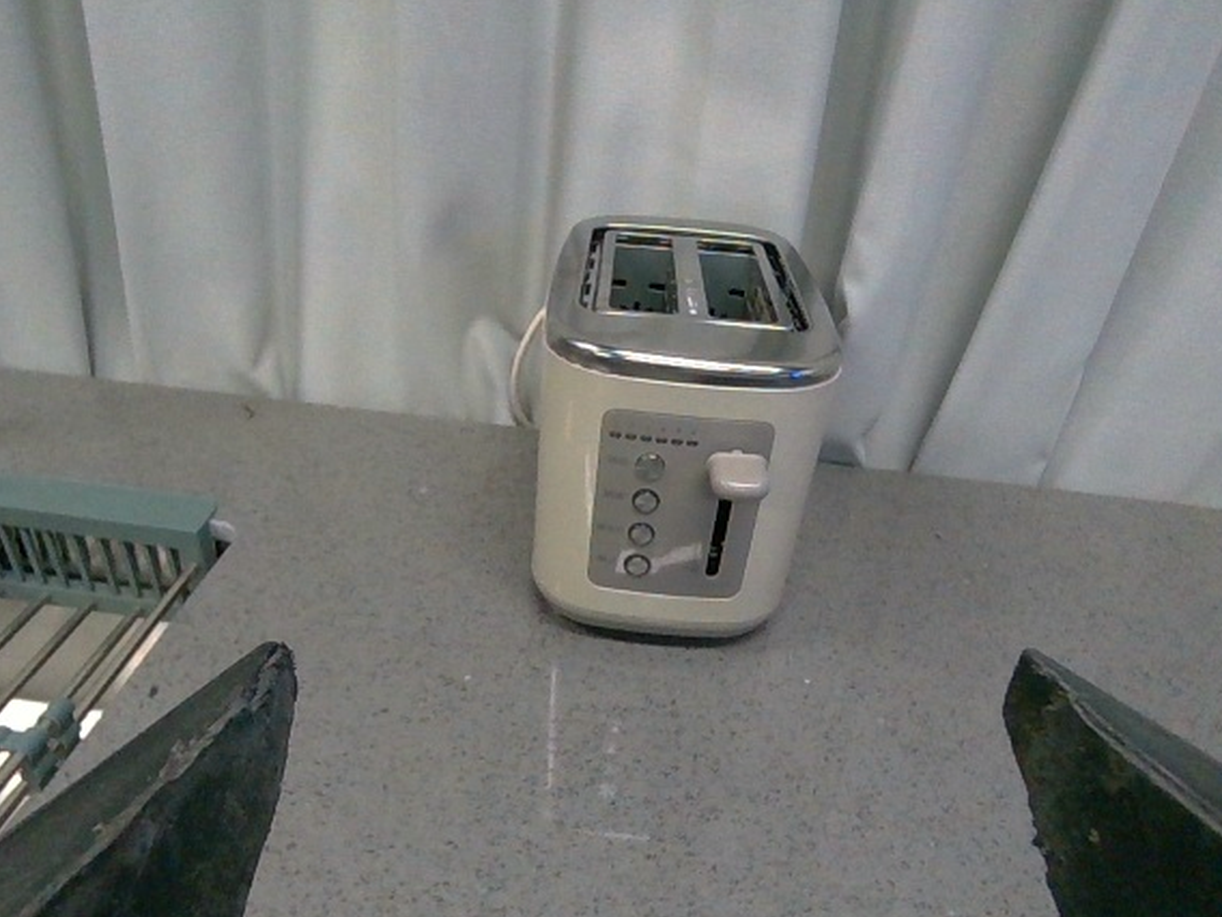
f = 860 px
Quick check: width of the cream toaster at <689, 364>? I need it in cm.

14.4 centimeters

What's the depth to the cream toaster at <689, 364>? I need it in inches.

15.7 inches

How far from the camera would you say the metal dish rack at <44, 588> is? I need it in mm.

595 millimeters

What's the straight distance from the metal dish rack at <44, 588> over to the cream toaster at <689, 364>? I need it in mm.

480 millimeters

